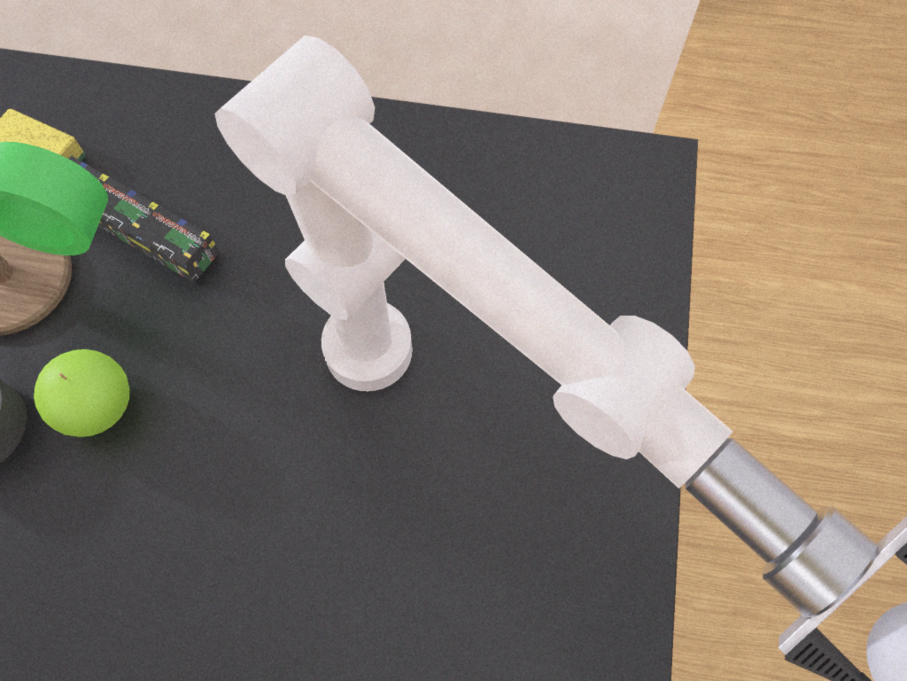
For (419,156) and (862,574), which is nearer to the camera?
(862,574)

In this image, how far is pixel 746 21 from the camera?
6.729 feet

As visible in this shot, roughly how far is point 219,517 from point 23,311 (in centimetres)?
29.2

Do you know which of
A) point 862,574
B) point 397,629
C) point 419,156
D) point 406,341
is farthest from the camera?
point 419,156

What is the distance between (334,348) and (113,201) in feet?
0.930

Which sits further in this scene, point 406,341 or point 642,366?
point 406,341

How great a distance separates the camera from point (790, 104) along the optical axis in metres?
1.947

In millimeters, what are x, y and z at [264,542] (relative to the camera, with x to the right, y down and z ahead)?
(-169, 180, 732)

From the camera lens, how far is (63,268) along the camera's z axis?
82.8 centimetres

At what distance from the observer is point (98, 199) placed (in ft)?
2.365

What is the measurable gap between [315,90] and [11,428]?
0.486 metres

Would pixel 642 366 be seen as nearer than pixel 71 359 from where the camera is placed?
Yes

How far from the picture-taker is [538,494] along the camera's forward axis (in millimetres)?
750

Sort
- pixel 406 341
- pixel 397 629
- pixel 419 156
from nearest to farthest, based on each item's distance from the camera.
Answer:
pixel 397 629, pixel 406 341, pixel 419 156

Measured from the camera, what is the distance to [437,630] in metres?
0.702

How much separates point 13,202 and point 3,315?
0.420 feet

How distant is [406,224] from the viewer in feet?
1.616

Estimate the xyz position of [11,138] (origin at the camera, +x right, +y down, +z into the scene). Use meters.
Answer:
(-0.470, -0.214, 0.870)

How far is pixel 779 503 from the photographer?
493mm

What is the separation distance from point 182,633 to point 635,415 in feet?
1.459

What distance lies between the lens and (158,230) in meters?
0.819

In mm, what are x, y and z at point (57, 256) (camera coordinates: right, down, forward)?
(-404, -85, 833)

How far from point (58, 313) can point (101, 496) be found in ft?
0.656
